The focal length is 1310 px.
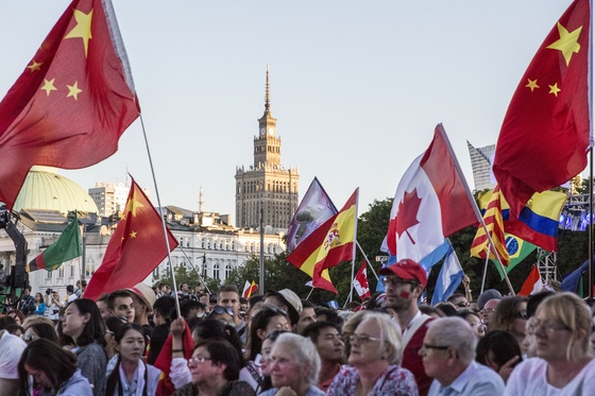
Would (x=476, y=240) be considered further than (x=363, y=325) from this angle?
Yes

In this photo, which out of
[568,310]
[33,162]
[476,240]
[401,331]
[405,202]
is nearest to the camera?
[568,310]

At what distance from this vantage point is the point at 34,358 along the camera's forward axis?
9564 mm

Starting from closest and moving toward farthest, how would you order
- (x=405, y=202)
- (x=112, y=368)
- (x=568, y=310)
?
(x=568, y=310)
(x=112, y=368)
(x=405, y=202)

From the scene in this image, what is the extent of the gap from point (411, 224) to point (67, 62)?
4.91 meters

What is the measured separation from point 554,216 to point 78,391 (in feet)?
35.6

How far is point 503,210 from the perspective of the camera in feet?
70.7

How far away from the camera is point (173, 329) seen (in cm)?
1002

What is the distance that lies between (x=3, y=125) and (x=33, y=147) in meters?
0.40

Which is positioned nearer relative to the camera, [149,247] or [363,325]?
[363,325]

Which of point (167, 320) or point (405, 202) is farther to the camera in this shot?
point (405, 202)

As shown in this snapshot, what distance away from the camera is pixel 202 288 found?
1049 inches

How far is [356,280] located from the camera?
98.8ft

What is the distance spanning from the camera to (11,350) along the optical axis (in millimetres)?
10107

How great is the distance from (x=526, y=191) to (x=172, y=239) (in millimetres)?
4231

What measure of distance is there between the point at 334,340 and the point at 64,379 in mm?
2159

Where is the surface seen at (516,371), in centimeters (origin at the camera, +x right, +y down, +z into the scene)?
(117, 92, 693)

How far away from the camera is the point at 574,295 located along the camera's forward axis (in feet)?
22.6

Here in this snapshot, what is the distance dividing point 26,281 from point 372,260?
171 feet

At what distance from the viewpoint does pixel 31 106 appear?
12636mm

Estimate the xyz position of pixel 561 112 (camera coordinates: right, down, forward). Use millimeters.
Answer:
(2827, -922, 13964)

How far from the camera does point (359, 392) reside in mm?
7546

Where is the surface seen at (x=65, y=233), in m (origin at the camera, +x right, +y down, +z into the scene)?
(-5.47, 0.83, 30.89)
